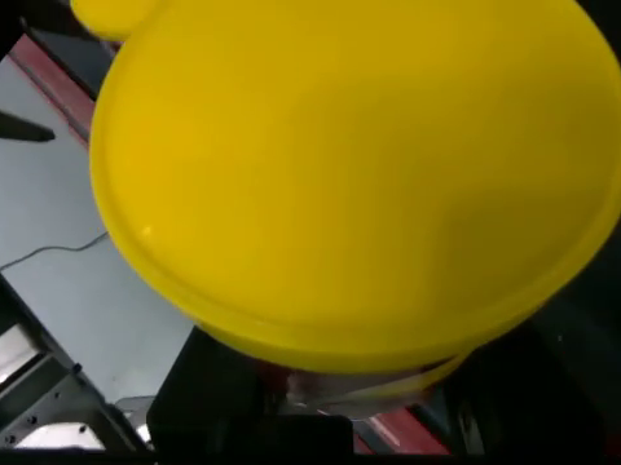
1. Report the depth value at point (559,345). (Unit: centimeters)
30.0 centimeters.
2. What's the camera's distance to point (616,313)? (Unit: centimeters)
30.5 centimeters.
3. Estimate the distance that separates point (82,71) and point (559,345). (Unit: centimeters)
54.3 centimeters.
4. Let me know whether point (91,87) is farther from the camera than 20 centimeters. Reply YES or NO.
YES.
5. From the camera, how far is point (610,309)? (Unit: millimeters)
307 millimeters.
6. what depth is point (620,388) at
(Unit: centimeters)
28.4 centimeters.
